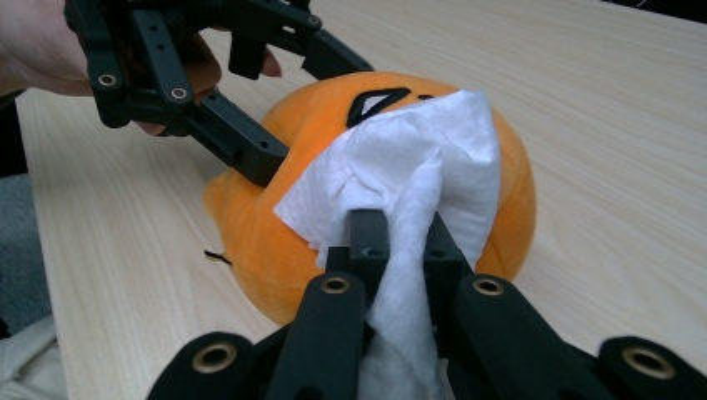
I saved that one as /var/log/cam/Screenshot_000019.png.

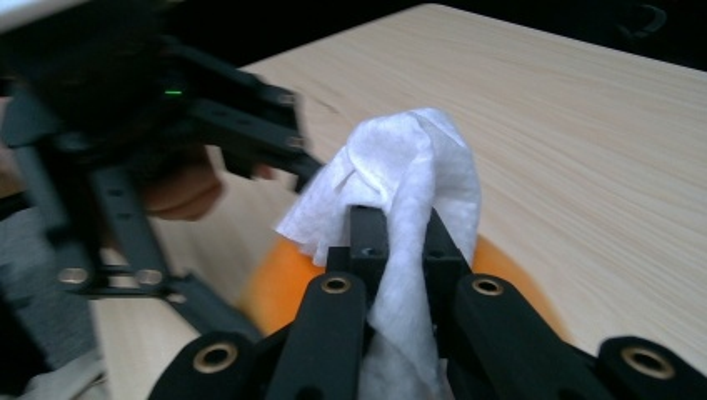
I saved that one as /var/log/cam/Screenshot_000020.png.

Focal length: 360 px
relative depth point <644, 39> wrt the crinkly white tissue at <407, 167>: 131.4 cm
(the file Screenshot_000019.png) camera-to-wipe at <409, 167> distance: 9.3 cm
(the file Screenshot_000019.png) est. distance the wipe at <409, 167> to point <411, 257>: 2.6 cm
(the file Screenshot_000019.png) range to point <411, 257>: 7.8 cm
